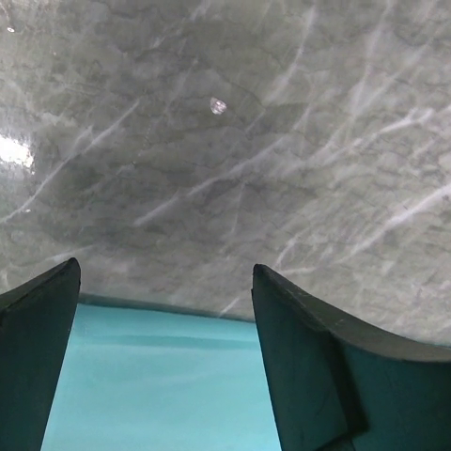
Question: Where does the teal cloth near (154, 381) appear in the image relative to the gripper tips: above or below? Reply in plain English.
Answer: The teal cloth near (154, 381) appears below the gripper tips in the image.

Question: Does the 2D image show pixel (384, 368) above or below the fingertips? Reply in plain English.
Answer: In the 2D image, pixel (384, 368) is below the fingertips.

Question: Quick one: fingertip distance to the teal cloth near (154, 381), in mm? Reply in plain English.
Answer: Approximately 118 mm.

